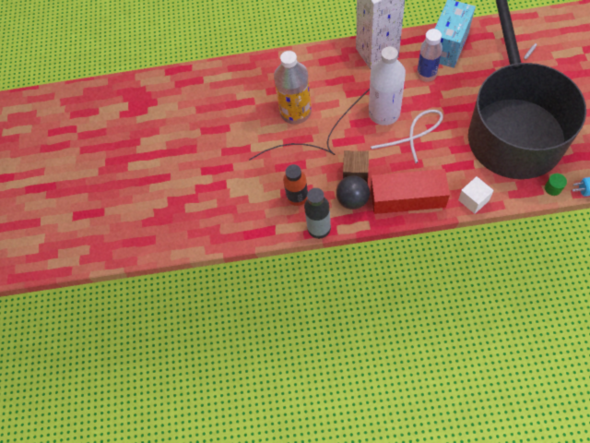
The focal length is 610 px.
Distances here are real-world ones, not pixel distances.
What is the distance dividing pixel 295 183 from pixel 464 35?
50.0cm

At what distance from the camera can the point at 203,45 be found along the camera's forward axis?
223.8 cm

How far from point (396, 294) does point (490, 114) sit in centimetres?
67.8

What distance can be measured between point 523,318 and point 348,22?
1.21 meters

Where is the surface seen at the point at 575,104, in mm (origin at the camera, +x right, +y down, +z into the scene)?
(542, -225, 1173)

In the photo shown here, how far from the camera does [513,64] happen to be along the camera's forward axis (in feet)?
3.90

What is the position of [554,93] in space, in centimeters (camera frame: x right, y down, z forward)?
(52.1, -25.6, 121.9)

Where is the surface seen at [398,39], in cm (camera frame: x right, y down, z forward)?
(22.3, -39.1, 130.4)

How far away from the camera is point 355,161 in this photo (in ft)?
3.94

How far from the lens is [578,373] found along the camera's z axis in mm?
1646

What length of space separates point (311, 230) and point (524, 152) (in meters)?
0.42

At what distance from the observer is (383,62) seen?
3.745 feet

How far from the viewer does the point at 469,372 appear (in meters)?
1.67

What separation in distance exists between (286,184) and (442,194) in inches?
11.72

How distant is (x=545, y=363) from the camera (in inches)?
65.54

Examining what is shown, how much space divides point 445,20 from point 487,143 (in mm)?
307

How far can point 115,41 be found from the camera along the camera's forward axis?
7.480 feet

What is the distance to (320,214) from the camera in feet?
3.60
